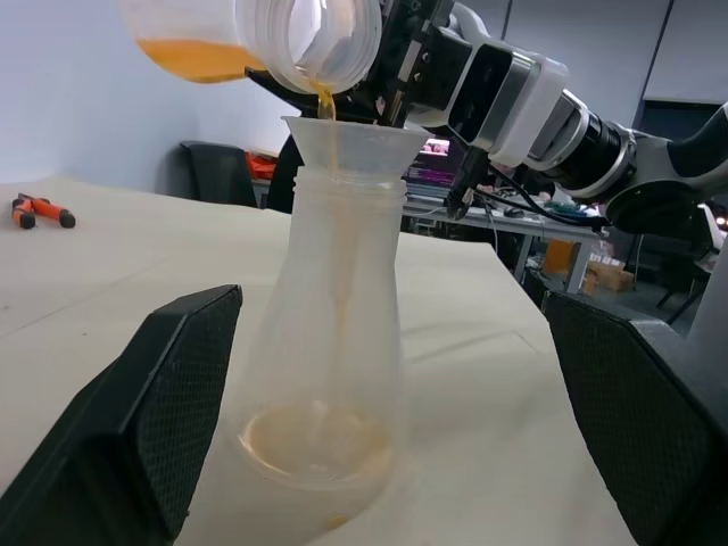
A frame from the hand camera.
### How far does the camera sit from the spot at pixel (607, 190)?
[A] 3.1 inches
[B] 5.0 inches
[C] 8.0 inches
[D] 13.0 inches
D

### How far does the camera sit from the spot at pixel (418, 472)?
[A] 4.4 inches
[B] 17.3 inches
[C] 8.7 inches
C

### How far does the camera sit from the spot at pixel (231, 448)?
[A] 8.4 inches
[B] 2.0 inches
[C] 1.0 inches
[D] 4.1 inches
A

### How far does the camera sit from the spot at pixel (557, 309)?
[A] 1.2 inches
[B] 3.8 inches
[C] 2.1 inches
B

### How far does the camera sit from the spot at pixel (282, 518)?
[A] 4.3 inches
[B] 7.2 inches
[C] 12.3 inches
B

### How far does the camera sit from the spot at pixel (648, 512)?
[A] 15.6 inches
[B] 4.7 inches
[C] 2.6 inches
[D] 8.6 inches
C

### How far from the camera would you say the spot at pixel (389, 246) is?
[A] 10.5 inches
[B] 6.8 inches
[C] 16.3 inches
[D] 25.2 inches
B

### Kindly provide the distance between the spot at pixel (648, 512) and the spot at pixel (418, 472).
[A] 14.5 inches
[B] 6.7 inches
B

